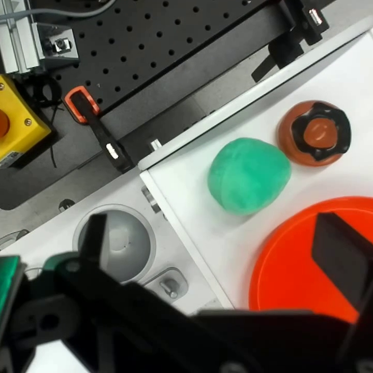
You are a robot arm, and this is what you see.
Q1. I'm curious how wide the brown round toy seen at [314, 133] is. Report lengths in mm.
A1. Something like 61 millimeters.

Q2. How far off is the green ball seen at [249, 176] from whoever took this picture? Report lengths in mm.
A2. Approximately 298 millimeters.

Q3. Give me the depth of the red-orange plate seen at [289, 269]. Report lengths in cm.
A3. The depth is 35.4 centimeters.

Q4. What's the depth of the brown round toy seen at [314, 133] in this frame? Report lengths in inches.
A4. Somewhere near 13.0 inches.

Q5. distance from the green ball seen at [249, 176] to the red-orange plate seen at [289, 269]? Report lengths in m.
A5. Roughly 0.114 meters.

